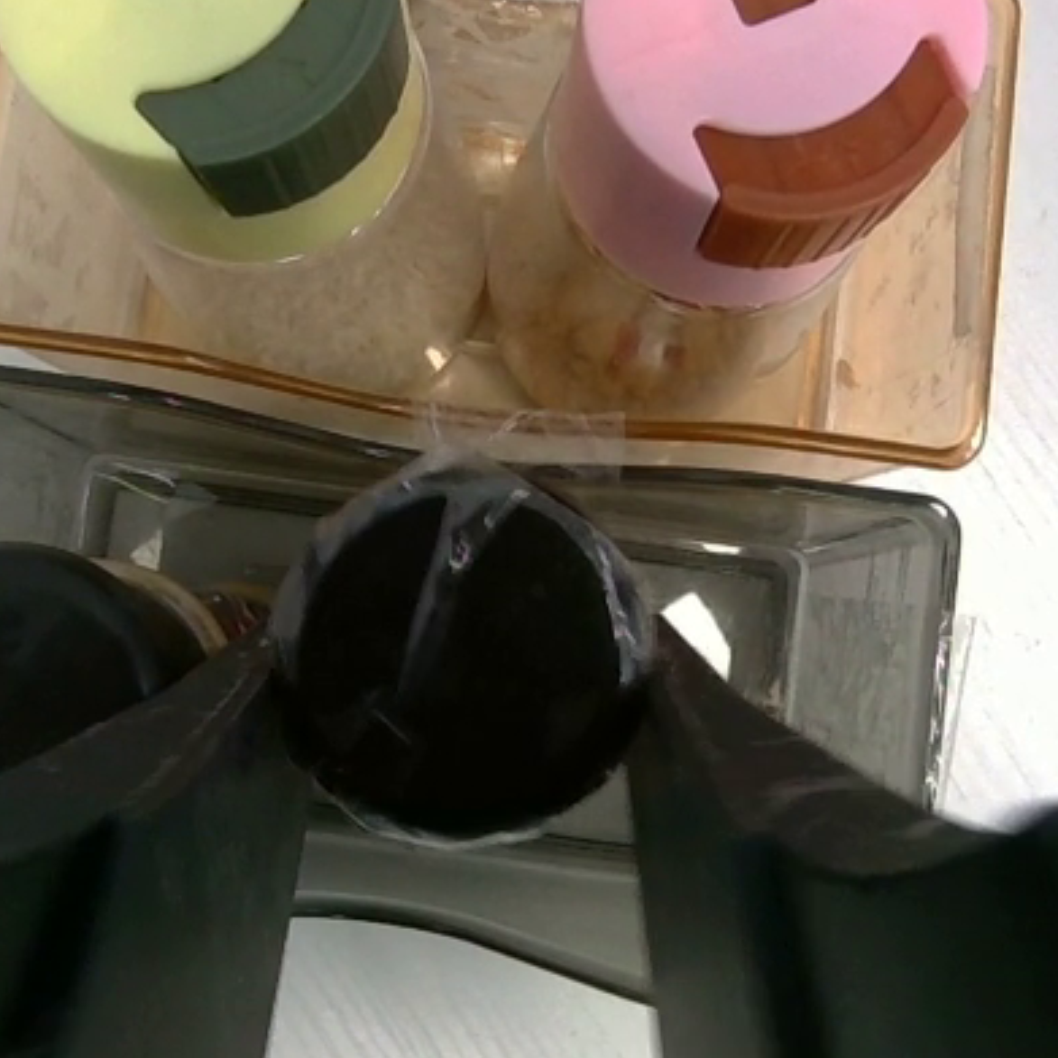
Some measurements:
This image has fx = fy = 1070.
Q1. In the real world, how wide is the black-capped jar at pixel (461, 642)?
A1. 4.1 cm

Q2. Okay, the yellow-capped jar at pixel (198, 20) versus the amber tray at pixel (934, 385): which one's closer to the camera?
A2. The yellow-capped jar

Q3. The pink-capped jar at pixel (780, 47) — depth?
A3. 11.8 cm

Q4. Compare the depth of the smoky grey tray at pixel (867, 575) and the black-capped jar at pixel (461, 642). Which is farther?
A4. The smoky grey tray

